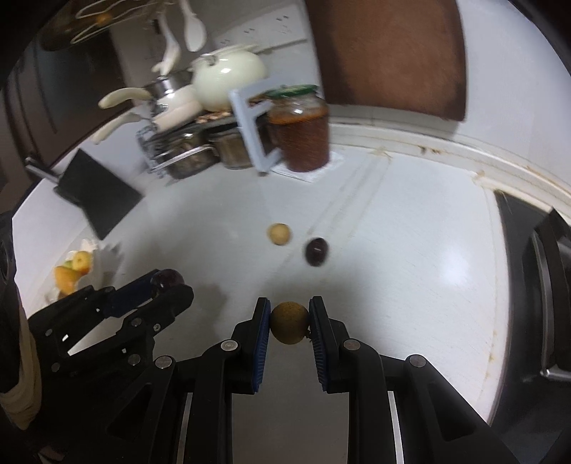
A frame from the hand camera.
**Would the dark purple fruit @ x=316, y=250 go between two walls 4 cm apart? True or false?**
true

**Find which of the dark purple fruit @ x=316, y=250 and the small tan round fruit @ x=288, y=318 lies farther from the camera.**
the dark purple fruit

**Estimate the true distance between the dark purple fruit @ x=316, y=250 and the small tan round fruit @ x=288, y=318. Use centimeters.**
11.5 cm

